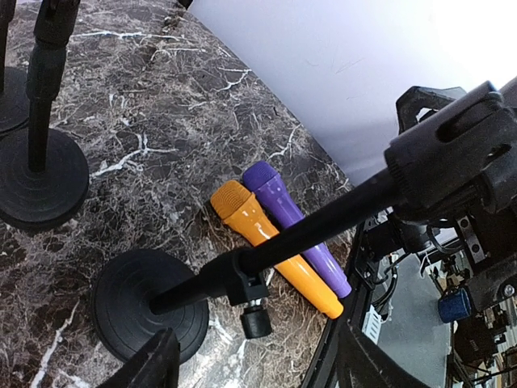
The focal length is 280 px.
[request] Do you know how wide the adjustment knob at (257, 322) is?
[reply] 0.5 inches.
[request] What's the depth to the adjustment knob at (257, 322)?
a. 7.9 inches
b. 12.8 inches
c. 4.9 inches
[reply] c
